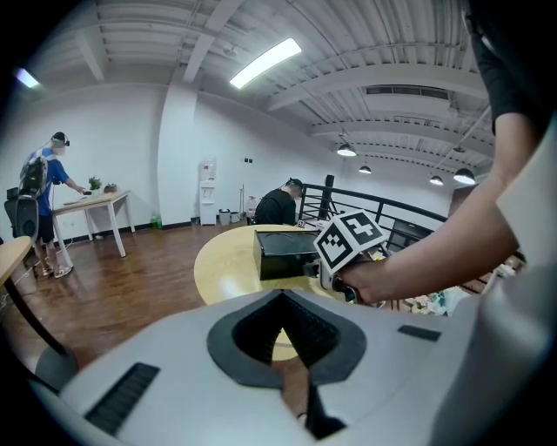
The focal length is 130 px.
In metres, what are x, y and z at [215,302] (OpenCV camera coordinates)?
(-0.133, 0.159, 0.229)

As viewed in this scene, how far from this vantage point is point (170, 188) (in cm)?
181.3

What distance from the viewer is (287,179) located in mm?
3698

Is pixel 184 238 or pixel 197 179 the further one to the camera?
pixel 197 179

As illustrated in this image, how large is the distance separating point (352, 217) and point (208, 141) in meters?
2.902

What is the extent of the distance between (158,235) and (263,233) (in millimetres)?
2326

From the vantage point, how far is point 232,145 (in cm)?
243.5

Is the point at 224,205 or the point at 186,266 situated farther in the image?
the point at 224,205

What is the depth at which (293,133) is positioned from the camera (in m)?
3.318

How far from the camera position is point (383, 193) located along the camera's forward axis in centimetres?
443.8

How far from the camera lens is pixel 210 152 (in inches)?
86.40

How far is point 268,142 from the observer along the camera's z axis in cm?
295.0

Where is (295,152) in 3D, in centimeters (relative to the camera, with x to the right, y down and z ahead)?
(43.0, -212.0, 358.4)

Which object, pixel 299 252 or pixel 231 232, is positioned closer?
pixel 299 252

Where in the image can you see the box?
[284,253]

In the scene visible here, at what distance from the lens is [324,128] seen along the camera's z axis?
3.283 meters

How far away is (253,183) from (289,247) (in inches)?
118.41

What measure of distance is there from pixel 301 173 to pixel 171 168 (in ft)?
11.151
